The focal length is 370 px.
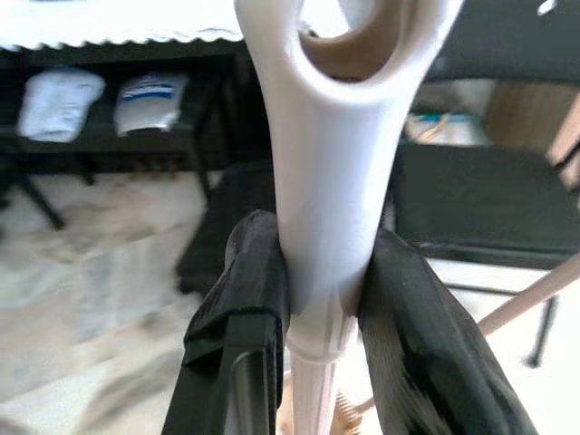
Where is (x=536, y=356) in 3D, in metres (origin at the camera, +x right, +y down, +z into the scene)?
(0.599, 0.339, 0.904)

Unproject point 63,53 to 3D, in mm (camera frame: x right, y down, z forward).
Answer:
(-567, -410, 920)

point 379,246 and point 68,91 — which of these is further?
point 68,91

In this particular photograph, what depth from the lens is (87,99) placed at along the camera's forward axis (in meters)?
1.029

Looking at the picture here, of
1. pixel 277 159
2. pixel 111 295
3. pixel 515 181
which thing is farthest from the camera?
pixel 111 295

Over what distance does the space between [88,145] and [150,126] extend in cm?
20.8

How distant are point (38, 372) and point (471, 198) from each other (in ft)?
3.866

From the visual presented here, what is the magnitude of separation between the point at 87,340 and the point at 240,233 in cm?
114.9

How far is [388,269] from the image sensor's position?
0.073 meters

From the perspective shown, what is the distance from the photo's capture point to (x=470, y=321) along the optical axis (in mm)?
64

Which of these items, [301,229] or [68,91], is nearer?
[301,229]

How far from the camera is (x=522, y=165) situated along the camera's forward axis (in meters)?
0.894

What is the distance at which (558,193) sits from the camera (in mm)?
846

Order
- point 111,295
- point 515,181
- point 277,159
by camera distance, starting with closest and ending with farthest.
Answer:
point 277,159 < point 515,181 < point 111,295

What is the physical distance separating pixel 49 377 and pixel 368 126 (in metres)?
1.200

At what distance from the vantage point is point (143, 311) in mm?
1088

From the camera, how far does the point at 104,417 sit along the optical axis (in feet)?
2.943

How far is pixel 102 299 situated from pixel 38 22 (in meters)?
0.755

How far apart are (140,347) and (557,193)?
1113mm

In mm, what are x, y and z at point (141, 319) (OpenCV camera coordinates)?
(-433, 293, 1068)

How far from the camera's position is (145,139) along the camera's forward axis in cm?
95.7

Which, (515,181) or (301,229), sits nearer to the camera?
(301,229)

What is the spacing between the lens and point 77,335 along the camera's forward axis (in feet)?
3.437
